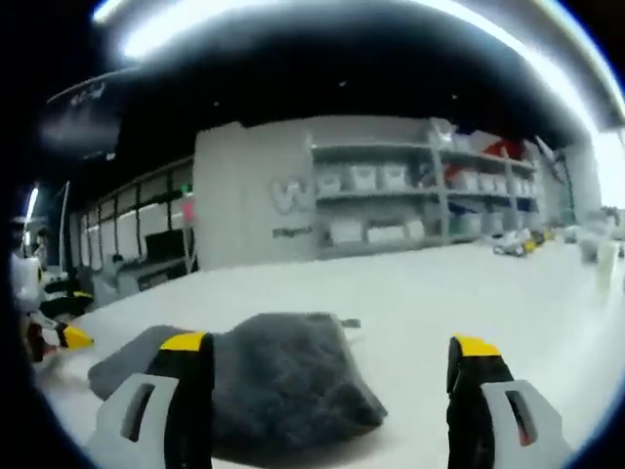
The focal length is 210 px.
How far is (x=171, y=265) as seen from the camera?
204.4 centimetres

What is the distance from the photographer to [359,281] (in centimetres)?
58.6

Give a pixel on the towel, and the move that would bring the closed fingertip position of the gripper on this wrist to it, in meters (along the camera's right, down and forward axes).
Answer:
(264, 377), offset (-0.063, 0.058, 0.016)

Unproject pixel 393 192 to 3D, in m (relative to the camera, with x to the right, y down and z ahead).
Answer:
(0.714, -0.535, 2.083)

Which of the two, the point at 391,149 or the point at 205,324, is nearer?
the point at 205,324

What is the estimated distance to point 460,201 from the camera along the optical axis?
9.216 feet

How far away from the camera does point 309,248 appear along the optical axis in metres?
2.716

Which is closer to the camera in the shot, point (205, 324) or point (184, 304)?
point (205, 324)

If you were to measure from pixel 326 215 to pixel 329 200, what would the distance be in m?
0.198

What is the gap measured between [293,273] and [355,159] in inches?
87.48

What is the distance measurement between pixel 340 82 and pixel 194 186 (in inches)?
93.61

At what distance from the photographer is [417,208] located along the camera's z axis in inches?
108.19

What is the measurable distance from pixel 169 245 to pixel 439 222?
4.436 m

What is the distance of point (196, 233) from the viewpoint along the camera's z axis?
2.441m

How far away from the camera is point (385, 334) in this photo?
274 mm

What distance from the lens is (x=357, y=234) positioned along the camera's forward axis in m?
2.390

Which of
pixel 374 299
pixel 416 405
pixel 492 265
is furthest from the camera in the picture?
pixel 492 265

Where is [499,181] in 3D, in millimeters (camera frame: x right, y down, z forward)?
(2627, -940, 2214)
